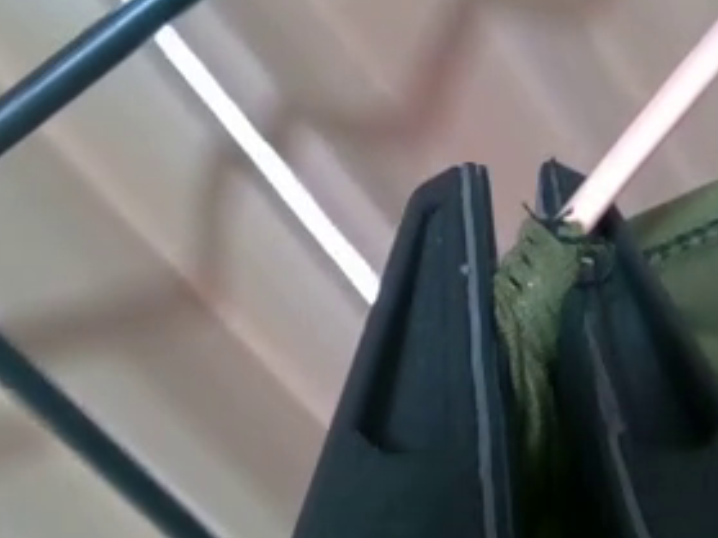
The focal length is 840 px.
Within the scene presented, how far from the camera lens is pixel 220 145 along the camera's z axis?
2.027 feet

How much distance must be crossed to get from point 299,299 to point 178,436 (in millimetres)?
149

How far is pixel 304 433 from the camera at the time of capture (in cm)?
75.3

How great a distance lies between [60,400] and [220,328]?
0.728ft

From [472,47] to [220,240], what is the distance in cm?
24.6

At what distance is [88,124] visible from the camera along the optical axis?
61.4 centimetres

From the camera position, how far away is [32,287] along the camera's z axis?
0.634 m

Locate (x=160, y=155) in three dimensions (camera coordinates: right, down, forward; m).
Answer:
(-0.141, -0.083, 0.622)

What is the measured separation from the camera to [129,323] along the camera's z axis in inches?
26.51

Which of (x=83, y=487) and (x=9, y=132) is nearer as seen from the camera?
(x=9, y=132)

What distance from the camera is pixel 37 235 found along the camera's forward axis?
63.0 centimetres

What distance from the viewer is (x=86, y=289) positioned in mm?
652

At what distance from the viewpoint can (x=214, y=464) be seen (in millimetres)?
715

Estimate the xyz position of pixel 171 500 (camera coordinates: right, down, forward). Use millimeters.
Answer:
(-110, 139, 520)

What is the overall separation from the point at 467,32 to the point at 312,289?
9.25 inches

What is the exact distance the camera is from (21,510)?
2.299 feet

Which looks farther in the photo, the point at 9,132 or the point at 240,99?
the point at 240,99

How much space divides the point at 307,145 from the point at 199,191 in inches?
3.45

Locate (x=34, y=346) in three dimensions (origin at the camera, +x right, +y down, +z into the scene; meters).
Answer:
(-0.235, 0.056, 0.642)

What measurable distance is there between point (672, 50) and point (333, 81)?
0.926ft
